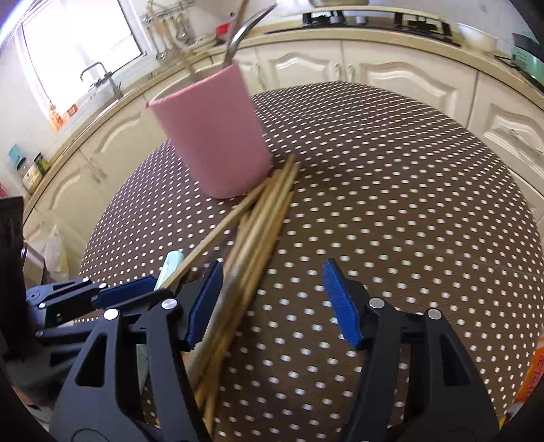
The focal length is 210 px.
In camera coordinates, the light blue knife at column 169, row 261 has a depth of 148 millimeters.
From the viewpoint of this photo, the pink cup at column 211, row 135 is 142 millimeters away.
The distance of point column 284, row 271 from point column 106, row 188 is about 1123 millimeters.
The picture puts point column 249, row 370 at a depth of 101 millimeters.
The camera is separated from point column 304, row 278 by 131 millimeters.
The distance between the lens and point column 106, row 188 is 836 millimeters.
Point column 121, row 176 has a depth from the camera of 872 millimeters.
